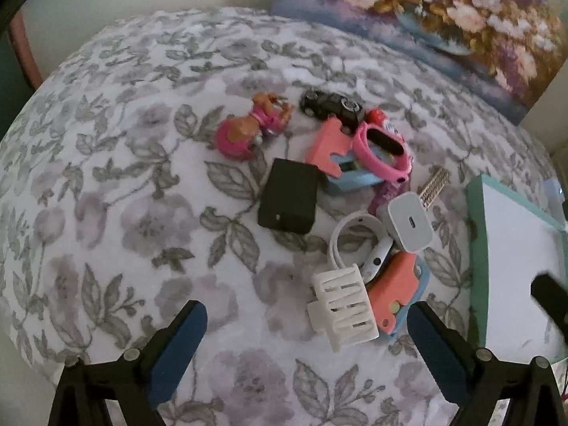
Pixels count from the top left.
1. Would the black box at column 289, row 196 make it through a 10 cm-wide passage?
Yes.
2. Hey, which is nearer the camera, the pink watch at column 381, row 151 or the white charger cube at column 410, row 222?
white charger cube
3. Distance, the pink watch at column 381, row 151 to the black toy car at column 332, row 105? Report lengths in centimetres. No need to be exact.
7
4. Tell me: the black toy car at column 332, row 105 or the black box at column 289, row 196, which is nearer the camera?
black box
